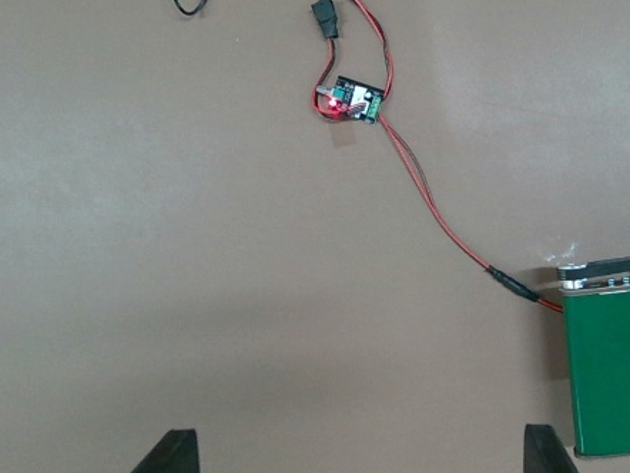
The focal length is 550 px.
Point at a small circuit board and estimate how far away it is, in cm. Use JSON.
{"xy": [358, 97], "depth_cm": 54.8}
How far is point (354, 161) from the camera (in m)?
0.56
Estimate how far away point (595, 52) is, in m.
0.55
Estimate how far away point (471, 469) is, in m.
0.58
